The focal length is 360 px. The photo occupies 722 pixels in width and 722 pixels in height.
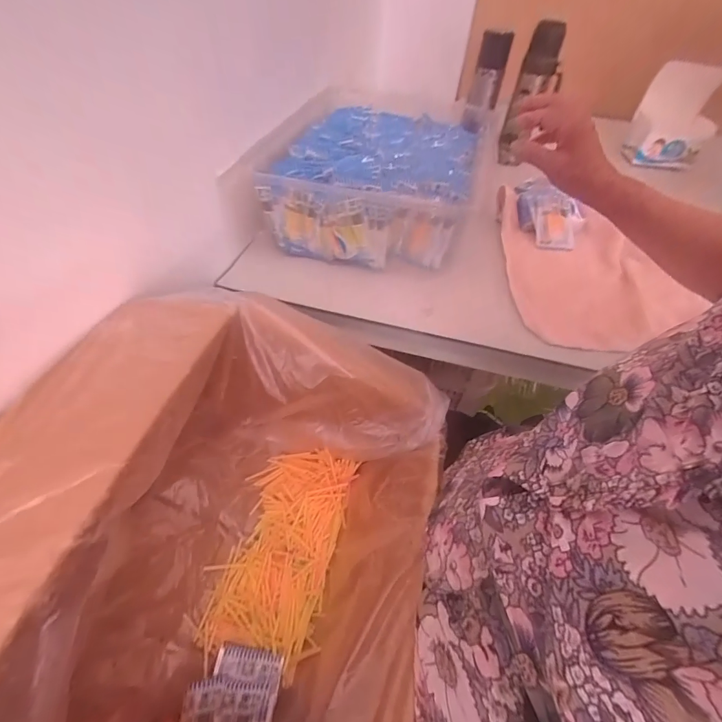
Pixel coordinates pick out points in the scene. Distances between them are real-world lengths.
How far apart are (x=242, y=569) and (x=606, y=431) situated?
1.460 ft

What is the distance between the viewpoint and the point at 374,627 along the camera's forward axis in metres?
0.310

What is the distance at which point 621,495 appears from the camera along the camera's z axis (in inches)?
7.26

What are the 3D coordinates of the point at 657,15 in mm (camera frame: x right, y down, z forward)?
(636, -742, 778)

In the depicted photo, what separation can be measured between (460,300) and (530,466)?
0.304 metres

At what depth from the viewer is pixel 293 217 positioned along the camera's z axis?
0.521 meters

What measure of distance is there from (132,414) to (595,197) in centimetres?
54.4

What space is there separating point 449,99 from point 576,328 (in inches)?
42.52

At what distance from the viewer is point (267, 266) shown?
0.572 meters

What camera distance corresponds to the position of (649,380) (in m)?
0.226

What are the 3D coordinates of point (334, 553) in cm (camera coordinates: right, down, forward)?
(-3.5, 25.2, 47.5)

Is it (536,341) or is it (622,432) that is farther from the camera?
(536,341)

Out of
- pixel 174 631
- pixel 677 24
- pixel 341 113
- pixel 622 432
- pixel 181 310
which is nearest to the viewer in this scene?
pixel 622 432

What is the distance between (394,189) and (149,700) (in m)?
0.677

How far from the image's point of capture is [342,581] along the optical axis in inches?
15.90

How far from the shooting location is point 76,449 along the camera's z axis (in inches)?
9.67

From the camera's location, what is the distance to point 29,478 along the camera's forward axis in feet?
0.761

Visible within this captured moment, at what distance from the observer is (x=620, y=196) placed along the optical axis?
442 mm

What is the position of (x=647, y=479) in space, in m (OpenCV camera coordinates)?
(0.139, 0.057, 0.175)

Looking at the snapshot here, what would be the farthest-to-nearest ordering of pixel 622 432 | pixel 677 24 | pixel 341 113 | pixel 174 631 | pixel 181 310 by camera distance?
1. pixel 677 24
2. pixel 341 113
3. pixel 174 631
4. pixel 181 310
5. pixel 622 432

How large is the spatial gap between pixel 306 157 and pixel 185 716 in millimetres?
706

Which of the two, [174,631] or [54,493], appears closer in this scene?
[54,493]
